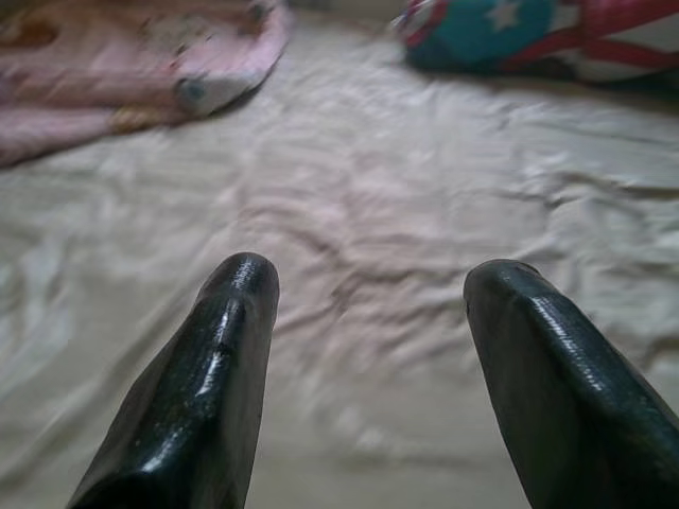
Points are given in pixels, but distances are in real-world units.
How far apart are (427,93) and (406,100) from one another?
6.0cm

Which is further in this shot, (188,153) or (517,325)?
(188,153)

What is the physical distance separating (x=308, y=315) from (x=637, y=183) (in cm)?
60.2

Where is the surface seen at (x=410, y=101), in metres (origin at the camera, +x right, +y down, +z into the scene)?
(0.145, -0.306, 0.856)

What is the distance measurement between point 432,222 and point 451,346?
0.200m

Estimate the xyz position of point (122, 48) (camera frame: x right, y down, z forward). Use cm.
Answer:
(-43.8, -42.0, 87.3)

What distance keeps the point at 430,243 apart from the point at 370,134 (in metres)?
0.296

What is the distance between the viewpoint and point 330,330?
0.406 m

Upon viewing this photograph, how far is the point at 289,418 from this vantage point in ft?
1.102

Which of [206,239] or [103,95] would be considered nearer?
[206,239]

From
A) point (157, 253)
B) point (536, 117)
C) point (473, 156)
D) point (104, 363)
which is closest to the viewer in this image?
point (104, 363)

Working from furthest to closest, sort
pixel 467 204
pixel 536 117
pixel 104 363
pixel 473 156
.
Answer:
pixel 536 117 → pixel 473 156 → pixel 467 204 → pixel 104 363

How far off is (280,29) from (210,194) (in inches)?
24.42

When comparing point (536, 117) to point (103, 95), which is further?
point (536, 117)

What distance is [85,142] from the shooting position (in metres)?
0.616

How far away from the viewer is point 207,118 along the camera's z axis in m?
0.722

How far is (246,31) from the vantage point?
3.400ft

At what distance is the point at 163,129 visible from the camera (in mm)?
675

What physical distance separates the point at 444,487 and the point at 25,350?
353 millimetres

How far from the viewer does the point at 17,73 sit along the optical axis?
633mm

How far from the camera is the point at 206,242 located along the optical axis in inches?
19.12

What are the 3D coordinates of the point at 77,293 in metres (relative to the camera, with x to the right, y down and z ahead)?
(-0.249, 0.038, 0.410)

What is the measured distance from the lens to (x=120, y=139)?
636mm
